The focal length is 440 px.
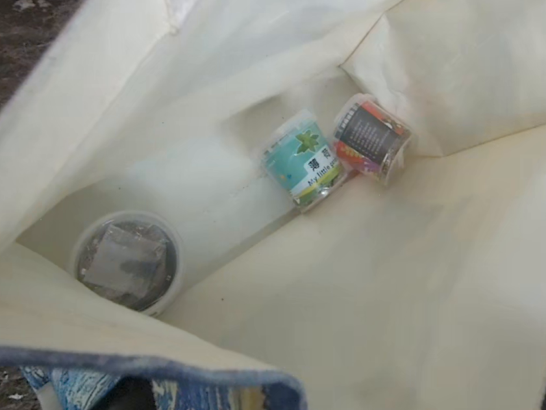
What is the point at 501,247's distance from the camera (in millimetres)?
255

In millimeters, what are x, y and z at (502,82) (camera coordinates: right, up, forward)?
(167, 83, 286)

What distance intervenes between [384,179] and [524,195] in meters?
0.15

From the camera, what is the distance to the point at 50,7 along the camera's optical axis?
427mm

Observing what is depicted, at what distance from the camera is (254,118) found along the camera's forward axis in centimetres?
40.3

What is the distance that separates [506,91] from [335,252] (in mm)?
180

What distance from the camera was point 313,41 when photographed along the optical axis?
0.35 m

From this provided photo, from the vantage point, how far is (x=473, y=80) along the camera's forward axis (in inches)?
12.27

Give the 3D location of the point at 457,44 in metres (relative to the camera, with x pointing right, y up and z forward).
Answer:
(0.144, 0.117, 0.310)

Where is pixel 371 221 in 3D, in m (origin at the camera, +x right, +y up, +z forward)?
(0.089, -0.012, 0.377)

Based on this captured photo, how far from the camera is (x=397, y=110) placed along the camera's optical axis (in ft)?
1.32

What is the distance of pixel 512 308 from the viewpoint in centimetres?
22.9

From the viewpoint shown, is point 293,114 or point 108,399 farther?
point 293,114

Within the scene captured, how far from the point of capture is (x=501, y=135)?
311 millimetres

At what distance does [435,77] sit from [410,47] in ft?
0.12

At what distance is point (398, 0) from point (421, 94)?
8.0 centimetres

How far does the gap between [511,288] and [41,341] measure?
0.23 metres

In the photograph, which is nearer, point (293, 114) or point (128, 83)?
point (128, 83)

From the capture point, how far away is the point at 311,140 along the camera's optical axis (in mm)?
364

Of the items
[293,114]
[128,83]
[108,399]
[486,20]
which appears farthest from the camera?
[293,114]

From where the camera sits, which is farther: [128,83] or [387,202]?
[387,202]

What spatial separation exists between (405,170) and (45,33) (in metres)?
0.35

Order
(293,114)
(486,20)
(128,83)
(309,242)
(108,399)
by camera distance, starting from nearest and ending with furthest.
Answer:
(108,399) < (128,83) < (486,20) < (309,242) < (293,114)
